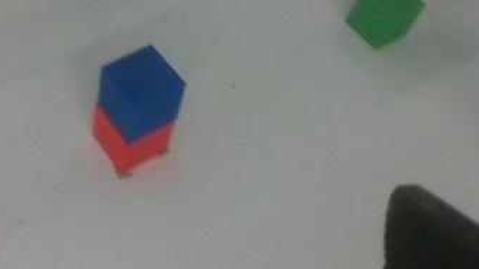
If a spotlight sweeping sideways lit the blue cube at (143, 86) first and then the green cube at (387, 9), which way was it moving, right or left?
right
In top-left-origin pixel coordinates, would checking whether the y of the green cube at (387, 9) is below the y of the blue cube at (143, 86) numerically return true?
yes
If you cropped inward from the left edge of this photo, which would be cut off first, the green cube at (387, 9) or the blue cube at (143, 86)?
the blue cube
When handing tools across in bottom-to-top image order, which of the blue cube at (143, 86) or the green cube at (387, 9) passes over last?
the green cube
